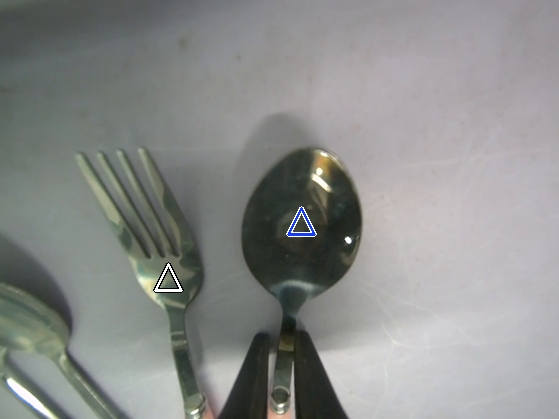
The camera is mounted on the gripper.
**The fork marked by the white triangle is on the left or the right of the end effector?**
Left

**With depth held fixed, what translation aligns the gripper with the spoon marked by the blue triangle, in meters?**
Right 0.006 m, then up 0.051 m

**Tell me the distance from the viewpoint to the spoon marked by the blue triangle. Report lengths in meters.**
0.074 m

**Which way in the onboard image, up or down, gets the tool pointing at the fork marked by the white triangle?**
Up

